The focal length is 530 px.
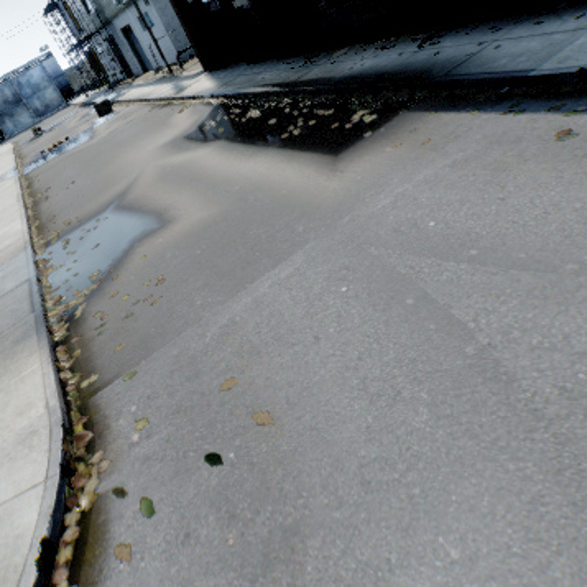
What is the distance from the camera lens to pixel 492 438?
3.75m

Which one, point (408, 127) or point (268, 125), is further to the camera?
point (268, 125)

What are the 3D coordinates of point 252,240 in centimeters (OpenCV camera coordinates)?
(-62, -78, 748)

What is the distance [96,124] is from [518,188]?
27426mm

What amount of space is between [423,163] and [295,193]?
6.51ft

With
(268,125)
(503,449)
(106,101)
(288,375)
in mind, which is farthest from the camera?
(106,101)

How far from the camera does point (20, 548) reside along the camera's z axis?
168 inches

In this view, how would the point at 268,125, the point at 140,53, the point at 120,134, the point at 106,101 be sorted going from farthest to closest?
the point at 140,53 → the point at 106,101 → the point at 120,134 → the point at 268,125

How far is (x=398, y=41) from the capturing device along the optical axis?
12.3 meters

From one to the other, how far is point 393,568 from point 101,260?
767 cm

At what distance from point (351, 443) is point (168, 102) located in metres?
21.3

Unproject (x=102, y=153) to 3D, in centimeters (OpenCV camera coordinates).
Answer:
(-734, -538, 1888)

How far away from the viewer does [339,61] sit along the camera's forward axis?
13.4 meters

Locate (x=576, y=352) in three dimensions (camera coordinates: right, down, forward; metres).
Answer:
(1.90, 0.37, 4.02)

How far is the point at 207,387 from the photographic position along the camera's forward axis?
528 centimetres

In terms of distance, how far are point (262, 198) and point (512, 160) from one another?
149 inches

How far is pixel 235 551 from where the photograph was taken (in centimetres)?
379

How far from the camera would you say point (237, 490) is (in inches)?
165

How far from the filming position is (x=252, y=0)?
16494 mm

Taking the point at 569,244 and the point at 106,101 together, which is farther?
the point at 106,101

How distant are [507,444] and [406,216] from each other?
3226 mm

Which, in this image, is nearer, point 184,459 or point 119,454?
point 184,459

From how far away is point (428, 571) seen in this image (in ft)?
10.7
